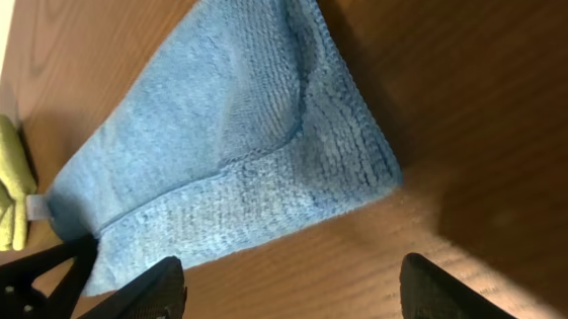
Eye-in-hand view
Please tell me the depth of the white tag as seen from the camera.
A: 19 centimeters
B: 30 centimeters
B
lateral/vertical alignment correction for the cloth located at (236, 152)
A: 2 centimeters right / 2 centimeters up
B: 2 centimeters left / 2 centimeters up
B
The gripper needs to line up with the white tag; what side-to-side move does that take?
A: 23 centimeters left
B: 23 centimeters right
A
